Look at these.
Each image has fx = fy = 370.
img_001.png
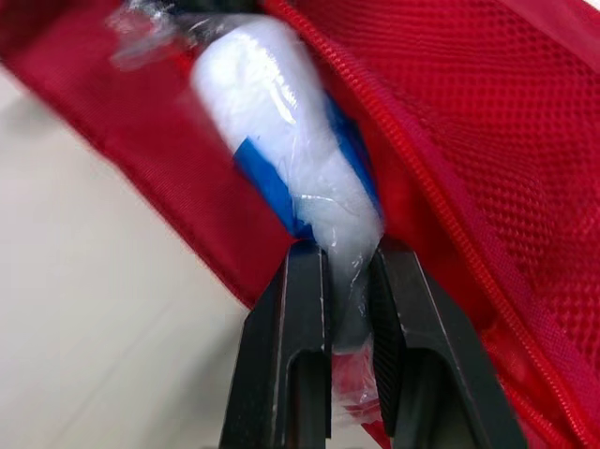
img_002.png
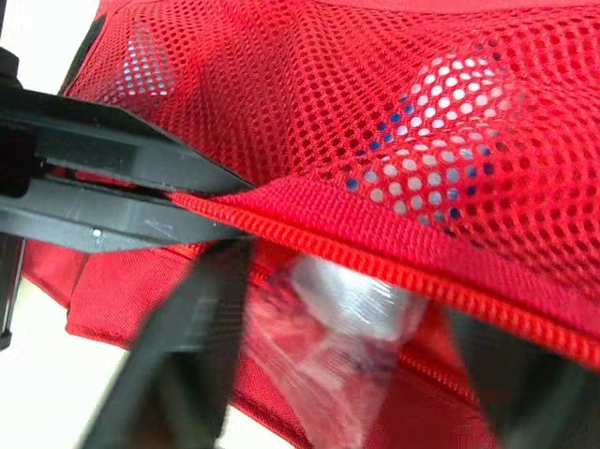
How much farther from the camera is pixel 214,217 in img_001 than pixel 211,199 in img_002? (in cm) 2.6
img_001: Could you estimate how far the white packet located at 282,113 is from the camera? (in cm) 8.6
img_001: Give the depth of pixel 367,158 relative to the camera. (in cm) 9.0
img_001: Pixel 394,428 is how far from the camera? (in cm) 6.7
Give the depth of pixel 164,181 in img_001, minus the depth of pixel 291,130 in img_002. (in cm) -2.4
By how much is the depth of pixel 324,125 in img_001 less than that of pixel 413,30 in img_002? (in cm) 3.4
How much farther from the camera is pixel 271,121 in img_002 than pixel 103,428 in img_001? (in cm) 2.6
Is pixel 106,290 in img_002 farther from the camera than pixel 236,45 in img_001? Yes
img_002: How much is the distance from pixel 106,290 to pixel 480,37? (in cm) 17.1
